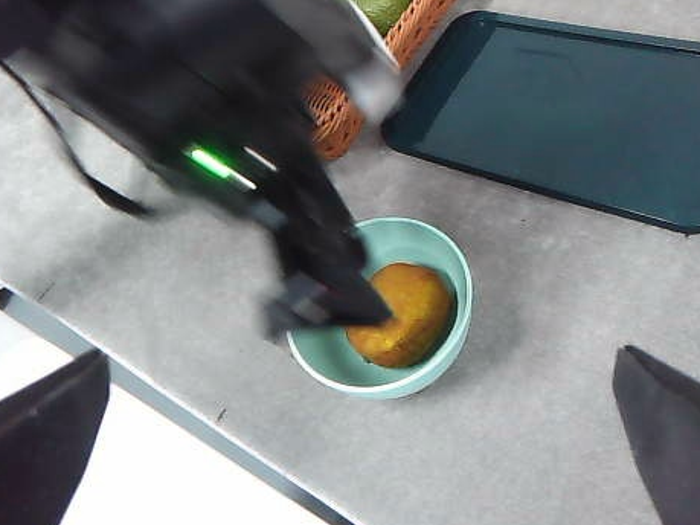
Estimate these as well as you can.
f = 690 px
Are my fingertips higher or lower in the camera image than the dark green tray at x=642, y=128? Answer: The fingertips are lower in the camera image.
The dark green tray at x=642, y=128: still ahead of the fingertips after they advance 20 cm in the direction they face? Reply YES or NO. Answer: YES.
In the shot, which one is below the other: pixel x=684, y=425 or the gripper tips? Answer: Pixel x=684, y=425 appears below the gripper tips in the shot.
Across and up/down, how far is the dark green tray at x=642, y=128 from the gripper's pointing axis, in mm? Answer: The in-plane displacement from the gripper axis to the dark green tray at x=642, y=128 amounts to 202 mm to the right and 57 mm down.
